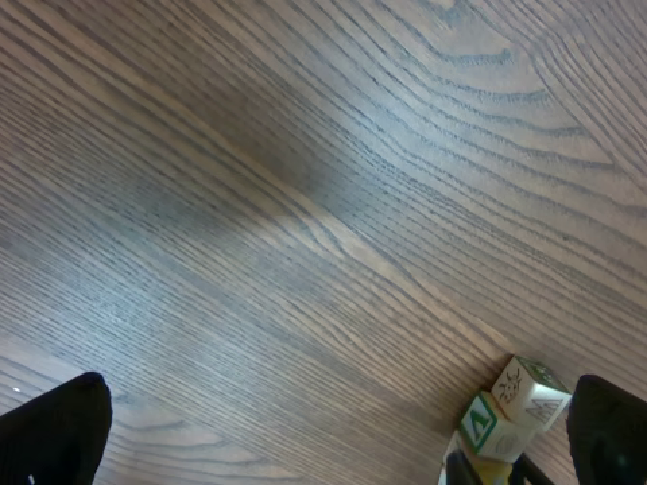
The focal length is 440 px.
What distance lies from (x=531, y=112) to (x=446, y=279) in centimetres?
10.4

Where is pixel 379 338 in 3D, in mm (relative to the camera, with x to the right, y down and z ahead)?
(35, 60, 271)

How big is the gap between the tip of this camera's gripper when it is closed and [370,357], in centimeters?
18.6

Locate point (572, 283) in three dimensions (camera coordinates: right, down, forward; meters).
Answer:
(0.157, 0.026, 0.272)

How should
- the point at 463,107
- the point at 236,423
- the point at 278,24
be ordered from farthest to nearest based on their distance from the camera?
1. the point at 236,423
2. the point at 463,107
3. the point at 278,24

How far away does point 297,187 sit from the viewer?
0.758ft

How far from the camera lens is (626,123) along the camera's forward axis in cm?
23.8

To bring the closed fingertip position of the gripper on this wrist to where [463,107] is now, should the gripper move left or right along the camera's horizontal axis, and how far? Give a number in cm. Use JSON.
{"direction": "right", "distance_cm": 7.1}

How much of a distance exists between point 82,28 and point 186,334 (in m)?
0.162

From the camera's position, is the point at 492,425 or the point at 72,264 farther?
the point at 492,425

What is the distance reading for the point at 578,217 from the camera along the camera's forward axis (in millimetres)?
256

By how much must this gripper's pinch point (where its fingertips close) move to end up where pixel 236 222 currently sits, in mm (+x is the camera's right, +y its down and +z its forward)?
(-47, -44, 139)

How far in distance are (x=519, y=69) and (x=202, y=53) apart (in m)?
0.158

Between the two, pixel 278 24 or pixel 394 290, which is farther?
pixel 394 290

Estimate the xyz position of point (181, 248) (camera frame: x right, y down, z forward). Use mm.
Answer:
(-76, 3, 236)

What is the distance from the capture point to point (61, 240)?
228mm

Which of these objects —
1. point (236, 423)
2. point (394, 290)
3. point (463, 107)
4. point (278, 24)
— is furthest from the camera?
point (236, 423)

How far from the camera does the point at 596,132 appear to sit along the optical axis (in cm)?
23.8

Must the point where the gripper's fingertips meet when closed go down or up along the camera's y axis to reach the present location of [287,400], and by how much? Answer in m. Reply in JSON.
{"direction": "down", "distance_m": 0.067}

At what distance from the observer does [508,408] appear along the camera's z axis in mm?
271

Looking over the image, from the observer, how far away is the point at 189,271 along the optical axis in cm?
24.2

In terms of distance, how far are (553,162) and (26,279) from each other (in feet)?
0.962

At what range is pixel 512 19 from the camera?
213 mm

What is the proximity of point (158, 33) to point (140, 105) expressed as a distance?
34 mm

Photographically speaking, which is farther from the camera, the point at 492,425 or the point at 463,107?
the point at 492,425

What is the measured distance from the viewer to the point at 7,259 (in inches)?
8.99
